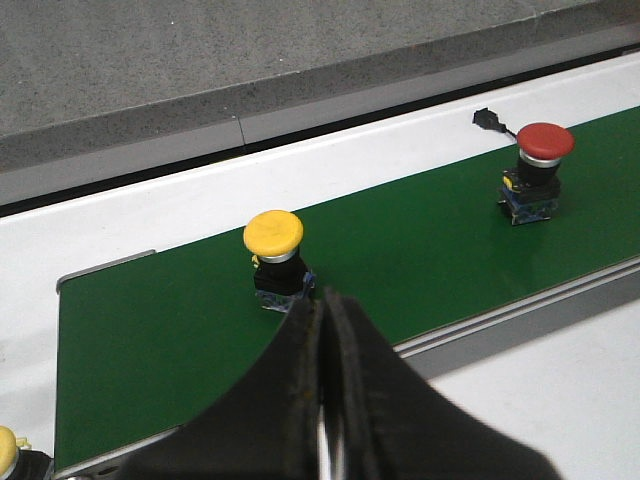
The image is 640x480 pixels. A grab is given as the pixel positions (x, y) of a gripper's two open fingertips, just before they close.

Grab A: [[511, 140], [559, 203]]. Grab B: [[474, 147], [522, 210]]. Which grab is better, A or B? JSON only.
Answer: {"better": "A", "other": "slips"}

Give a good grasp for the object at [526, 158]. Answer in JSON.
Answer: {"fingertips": [[494, 161], [579, 179]]}

